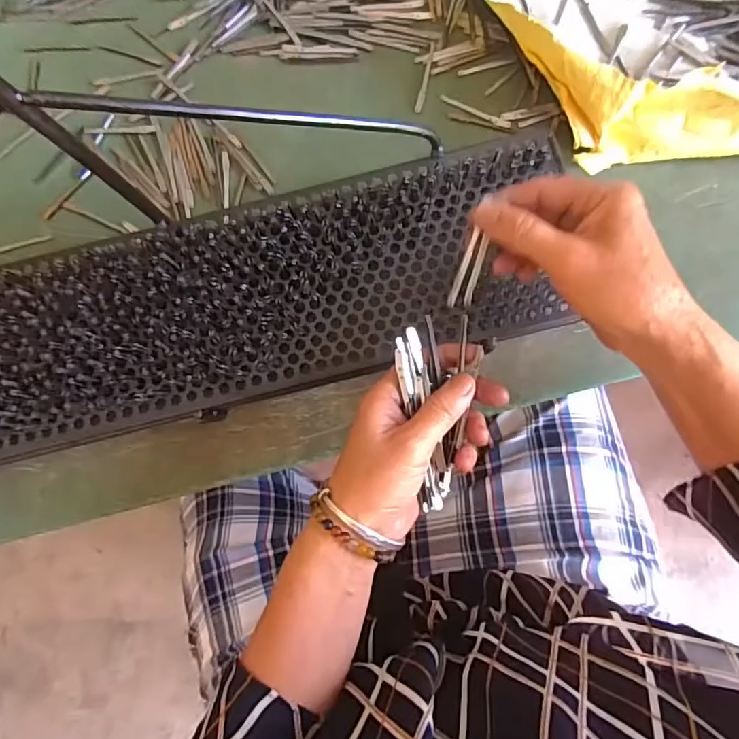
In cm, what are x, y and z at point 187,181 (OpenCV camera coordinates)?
(-16.3, -17.1, 46.0)

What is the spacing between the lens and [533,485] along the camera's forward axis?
460mm

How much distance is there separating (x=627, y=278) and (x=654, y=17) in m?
0.349

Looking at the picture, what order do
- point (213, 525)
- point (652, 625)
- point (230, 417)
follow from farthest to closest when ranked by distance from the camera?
point (213, 525) > point (230, 417) > point (652, 625)

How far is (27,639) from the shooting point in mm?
1082

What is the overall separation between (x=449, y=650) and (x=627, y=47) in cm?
49.8

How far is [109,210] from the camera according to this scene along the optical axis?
1.577 feet

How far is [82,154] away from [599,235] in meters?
0.290

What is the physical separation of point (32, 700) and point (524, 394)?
47.65 inches

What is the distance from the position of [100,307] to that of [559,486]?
0.391 m

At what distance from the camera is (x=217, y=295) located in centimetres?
37.1

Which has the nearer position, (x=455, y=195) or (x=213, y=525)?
(x=455, y=195)

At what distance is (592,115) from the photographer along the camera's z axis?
38.6cm

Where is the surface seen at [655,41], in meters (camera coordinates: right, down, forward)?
(0.250, -0.288, 0.426)

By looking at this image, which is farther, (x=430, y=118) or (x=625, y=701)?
(x=430, y=118)

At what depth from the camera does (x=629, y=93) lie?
36.6 centimetres

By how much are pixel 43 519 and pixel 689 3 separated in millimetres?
718

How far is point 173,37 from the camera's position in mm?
470

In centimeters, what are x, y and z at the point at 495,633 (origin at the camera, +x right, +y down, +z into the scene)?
(7.8, 15.9, 33.3)

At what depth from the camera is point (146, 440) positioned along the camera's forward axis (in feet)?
1.486

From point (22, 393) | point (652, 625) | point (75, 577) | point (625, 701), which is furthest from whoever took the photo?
point (75, 577)

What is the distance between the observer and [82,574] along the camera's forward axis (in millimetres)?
1102

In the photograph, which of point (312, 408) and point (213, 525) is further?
point (213, 525)
